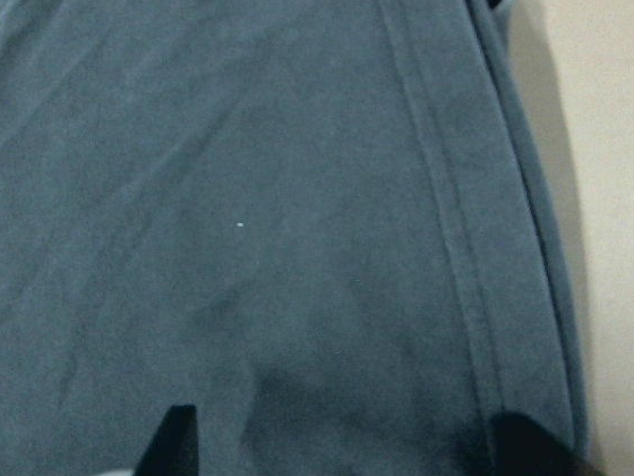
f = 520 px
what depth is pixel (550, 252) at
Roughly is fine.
approx. 14 cm
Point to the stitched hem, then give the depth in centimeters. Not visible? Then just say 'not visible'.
(446, 218), 15 cm
